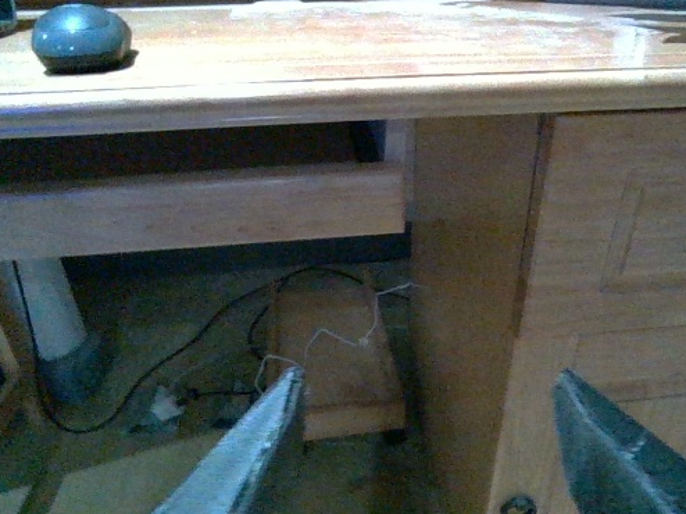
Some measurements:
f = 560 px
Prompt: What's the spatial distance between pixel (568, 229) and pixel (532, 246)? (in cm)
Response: Somewhere around 3 centimeters.

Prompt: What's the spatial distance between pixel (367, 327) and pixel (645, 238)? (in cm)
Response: Somewhere around 70 centimeters.

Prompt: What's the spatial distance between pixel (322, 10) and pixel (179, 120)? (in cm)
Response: Somewhere around 40 centimeters.

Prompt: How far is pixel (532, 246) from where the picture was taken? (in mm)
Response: 415 millimeters.

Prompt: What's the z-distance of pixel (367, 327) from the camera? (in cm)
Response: The depth is 107 centimeters.

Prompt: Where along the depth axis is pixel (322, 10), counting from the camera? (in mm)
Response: The camera is 662 millimeters from pixel (322, 10).

